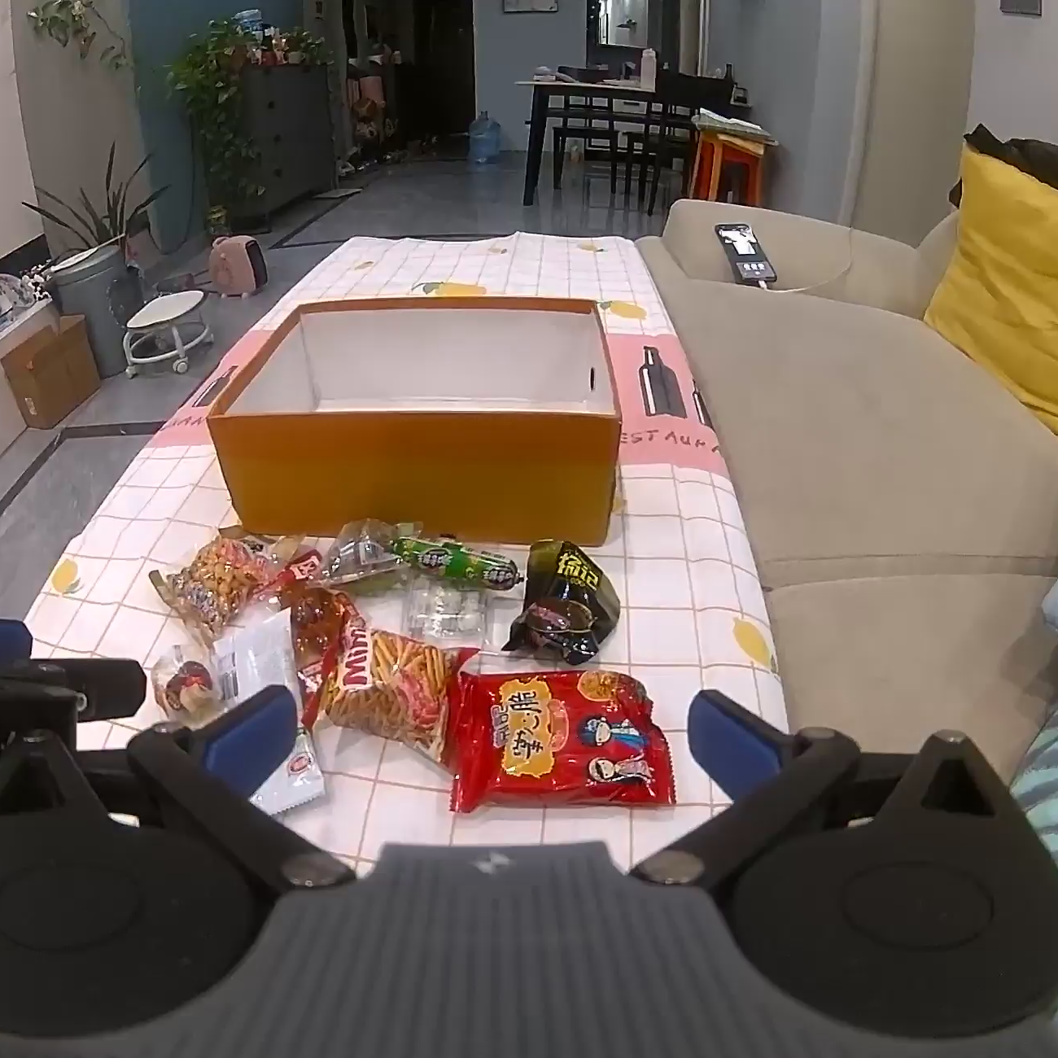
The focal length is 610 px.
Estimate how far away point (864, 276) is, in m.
0.948
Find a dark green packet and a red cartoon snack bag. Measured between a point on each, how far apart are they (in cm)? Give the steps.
Dark green packet: at (569, 615), depth ~ 37.9 cm
Red cartoon snack bag: at (533, 736), depth ~ 32.4 cm
Offset in the image plane ~ 6.6 cm
Depth offset = 37.9 - 32.4 = 5.5 cm
Total distance = sqrt(offset in the image plane**2 + depth offset**2) = sqrt(6.6**2 + 5.5**2) = 8.6 cm
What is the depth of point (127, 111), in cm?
174.9
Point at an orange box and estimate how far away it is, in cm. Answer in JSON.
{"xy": [465, 417], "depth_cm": 38.9}
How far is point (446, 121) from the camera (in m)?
4.760
